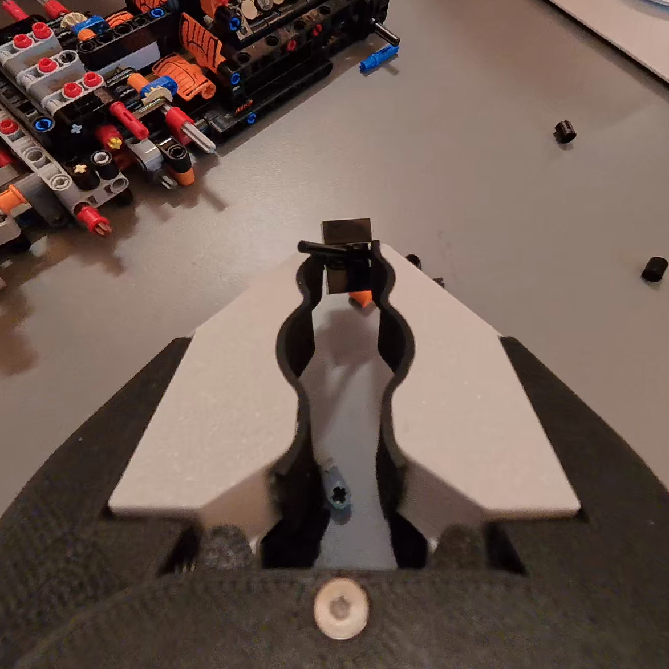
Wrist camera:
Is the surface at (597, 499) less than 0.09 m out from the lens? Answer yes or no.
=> Yes
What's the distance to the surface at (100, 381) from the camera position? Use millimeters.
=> About 163 mm.
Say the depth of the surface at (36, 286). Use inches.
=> The surface at (36, 286) sits about 6.8 in away.
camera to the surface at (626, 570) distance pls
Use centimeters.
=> The depth is 5.9 cm.
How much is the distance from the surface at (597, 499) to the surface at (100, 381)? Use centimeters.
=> They're about 15.3 cm apart.
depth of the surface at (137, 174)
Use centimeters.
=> 19.2 cm, roughly.
